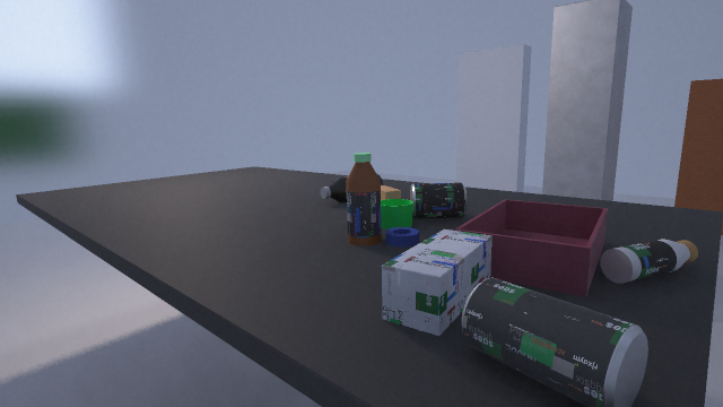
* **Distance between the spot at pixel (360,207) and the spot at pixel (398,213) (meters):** 0.122
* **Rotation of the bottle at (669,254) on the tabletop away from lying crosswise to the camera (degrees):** 21
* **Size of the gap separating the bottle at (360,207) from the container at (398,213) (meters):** 0.052
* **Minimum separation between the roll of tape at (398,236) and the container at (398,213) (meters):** 0.051
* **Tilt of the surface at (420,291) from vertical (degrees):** 0
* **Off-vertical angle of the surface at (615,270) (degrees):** 0
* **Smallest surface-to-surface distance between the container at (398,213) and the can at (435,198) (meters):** 0.010
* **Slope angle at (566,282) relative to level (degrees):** 90
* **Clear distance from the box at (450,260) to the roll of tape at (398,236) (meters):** 0.121
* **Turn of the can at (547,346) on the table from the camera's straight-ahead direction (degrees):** 37
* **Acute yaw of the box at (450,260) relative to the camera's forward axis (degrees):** 35
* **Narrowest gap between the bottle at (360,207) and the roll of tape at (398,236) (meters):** 0.008
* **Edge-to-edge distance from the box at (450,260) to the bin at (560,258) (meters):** 0.011
